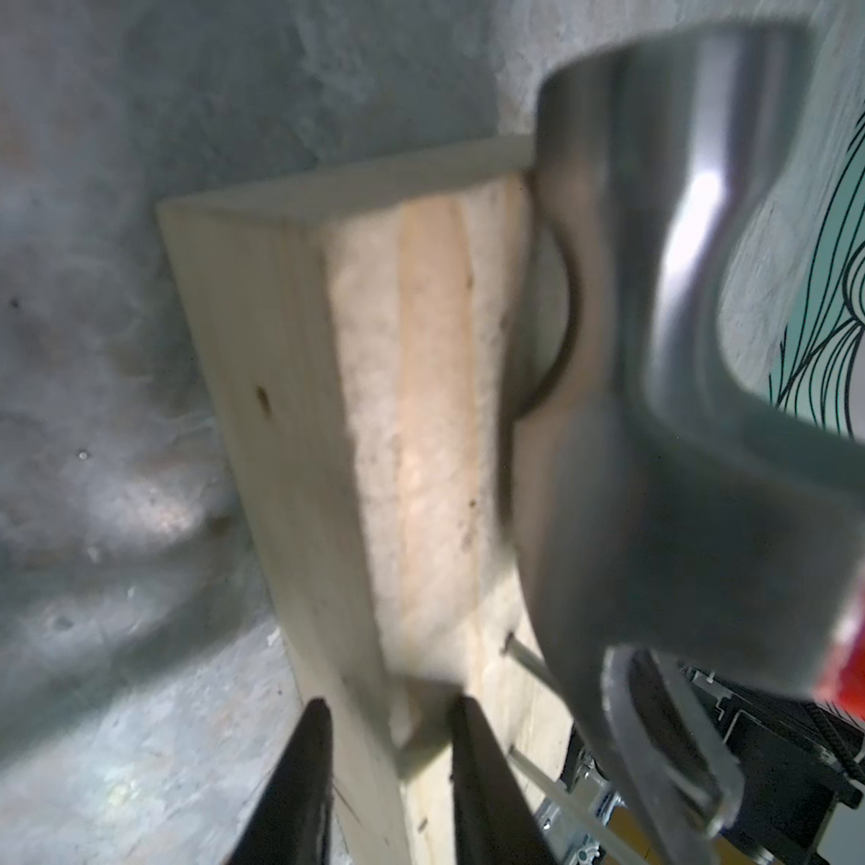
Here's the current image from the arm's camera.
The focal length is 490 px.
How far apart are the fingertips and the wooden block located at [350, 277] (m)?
0.081 m

